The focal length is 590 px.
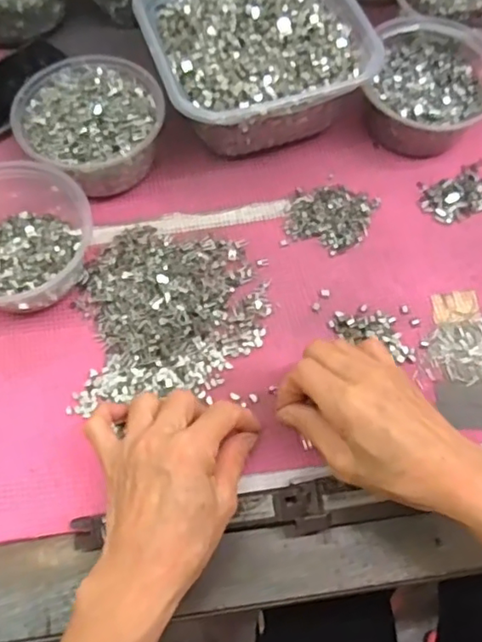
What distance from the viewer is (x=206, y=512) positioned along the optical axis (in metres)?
0.325

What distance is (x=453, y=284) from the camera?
0.459m

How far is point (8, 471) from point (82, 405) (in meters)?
0.064

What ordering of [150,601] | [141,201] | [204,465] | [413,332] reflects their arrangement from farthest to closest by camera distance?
1. [141,201]
2. [413,332]
3. [204,465]
4. [150,601]

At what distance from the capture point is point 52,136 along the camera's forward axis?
45.7 cm

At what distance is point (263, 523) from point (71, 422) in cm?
14.9

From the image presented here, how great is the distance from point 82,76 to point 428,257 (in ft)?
1.024

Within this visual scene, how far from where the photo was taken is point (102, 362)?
0.429 metres

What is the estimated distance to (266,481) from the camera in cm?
38.8

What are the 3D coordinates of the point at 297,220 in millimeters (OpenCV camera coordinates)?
(46, -81, 481)

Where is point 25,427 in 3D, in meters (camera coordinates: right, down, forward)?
(-0.149, 0.074, 0.409)

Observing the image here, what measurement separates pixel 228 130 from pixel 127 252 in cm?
12.7

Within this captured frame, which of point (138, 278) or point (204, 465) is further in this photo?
point (138, 278)

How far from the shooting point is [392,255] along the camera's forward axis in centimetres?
47.3

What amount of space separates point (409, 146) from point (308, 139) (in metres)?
0.088

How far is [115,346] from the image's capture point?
43.2 cm

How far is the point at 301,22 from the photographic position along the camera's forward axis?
0.494 metres

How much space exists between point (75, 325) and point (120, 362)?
0.049m

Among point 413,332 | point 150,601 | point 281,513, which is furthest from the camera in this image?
point 413,332

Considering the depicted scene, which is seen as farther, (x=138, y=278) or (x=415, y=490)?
(x=138, y=278)

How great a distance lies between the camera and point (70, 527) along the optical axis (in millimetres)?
378

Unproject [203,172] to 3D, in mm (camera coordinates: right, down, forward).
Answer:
(-32, -128, 514)
